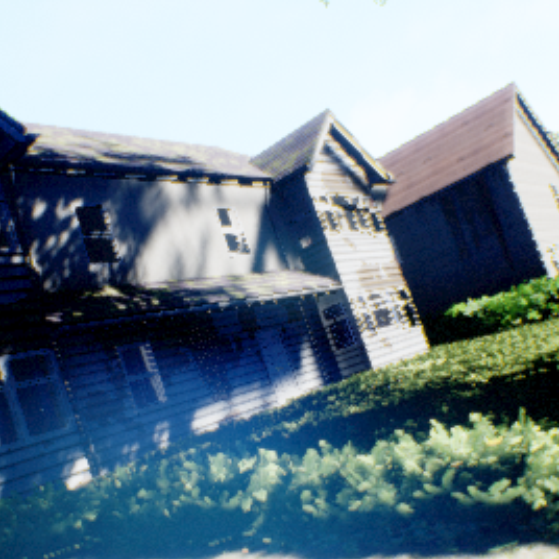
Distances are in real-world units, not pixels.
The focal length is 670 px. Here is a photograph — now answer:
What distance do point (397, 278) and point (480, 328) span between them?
570 centimetres

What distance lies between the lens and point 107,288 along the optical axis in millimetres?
15013

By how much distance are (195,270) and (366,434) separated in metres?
10.4

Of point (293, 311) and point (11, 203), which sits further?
point (293, 311)

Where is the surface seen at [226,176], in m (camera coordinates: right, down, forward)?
(-1.60, -2.90, 19.65)

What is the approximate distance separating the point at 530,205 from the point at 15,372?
2613cm

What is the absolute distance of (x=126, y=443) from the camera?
13.9 m

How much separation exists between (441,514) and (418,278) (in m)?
29.3

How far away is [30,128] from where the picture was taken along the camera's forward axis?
20886 mm

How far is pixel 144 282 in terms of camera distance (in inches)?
636

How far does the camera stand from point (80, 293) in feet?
46.9

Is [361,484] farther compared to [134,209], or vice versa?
[134,209]

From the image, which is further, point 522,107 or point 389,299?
point 522,107

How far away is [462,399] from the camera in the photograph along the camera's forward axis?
9.17m

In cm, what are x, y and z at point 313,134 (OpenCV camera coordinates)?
(105, -461, 2241)

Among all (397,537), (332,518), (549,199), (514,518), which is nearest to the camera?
(514,518)

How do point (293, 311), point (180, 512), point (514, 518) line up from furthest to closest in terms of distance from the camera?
point (293, 311) → point (180, 512) → point (514, 518)

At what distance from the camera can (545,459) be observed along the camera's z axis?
4.60 metres

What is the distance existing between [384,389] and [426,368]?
3887 mm

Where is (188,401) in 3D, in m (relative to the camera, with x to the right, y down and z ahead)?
(-2.21, 2.99, 15.77)

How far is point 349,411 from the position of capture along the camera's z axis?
10593mm

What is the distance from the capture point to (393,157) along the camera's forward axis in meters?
38.7

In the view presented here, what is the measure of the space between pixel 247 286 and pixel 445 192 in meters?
17.4
